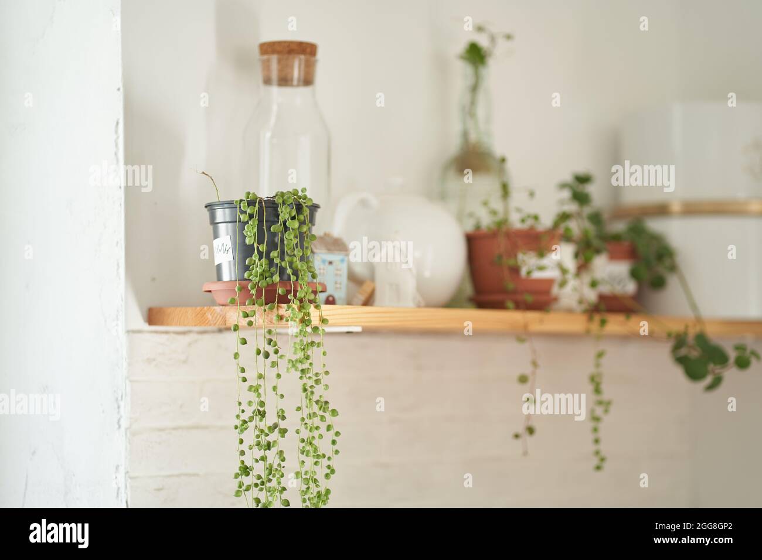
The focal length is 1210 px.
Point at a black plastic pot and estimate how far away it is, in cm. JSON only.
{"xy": [235, 229], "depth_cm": 115.7}
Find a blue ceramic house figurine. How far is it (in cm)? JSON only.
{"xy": [332, 268], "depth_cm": 125.8}
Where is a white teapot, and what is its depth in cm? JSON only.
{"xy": [401, 247], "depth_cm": 132.2}
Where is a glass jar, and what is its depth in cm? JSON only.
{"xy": [289, 129], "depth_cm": 130.4}
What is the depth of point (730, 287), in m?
1.51
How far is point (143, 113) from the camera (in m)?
1.27
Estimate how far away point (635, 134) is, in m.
1.57
